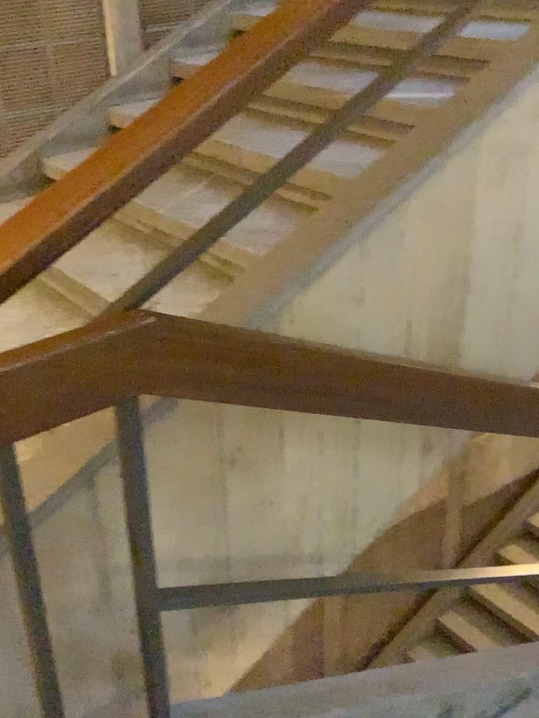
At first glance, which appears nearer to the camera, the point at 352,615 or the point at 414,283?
the point at 414,283

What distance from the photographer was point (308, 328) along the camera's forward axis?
1.68 m

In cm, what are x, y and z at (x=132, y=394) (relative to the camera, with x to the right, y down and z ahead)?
(-20, 5, 125)

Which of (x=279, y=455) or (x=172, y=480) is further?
(x=279, y=455)

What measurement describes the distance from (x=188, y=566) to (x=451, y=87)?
5.64ft

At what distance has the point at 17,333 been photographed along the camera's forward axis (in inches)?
108

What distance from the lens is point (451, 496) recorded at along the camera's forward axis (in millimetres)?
2125

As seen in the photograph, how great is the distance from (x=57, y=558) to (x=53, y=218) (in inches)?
23.6

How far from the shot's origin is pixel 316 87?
306 cm

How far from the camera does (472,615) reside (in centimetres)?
242

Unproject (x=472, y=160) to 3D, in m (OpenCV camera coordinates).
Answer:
(0.42, -0.41, 1.83)

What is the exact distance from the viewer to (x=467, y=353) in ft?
6.69

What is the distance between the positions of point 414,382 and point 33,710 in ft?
3.05

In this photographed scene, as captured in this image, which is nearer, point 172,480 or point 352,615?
point 172,480

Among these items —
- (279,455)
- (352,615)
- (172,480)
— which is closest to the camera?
(172,480)

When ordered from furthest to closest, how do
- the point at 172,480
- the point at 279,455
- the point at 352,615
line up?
the point at 352,615 > the point at 279,455 > the point at 172,480

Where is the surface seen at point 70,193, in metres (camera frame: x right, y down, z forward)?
(-0.31, -0.26, 1.33)

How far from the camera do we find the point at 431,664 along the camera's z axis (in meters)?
2.13

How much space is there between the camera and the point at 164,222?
9.67 feet

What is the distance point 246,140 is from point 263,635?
65.6 inches

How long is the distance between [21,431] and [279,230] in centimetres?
158

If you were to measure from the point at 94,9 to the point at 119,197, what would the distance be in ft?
8.36

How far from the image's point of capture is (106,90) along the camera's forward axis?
344 cm
